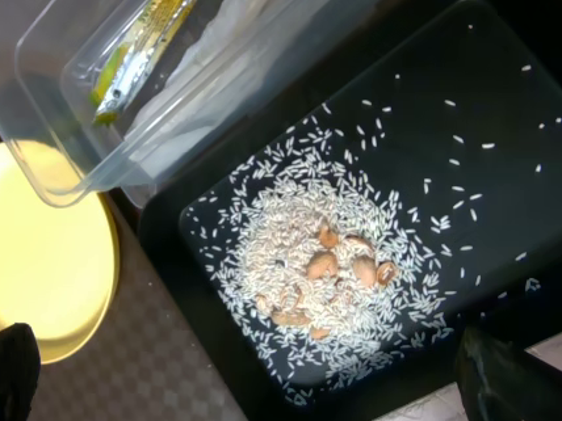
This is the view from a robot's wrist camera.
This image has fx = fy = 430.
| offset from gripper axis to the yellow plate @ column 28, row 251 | left: 18.8 cm, down: 11.6 cm |
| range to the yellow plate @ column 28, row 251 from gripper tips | 33.2 cm |
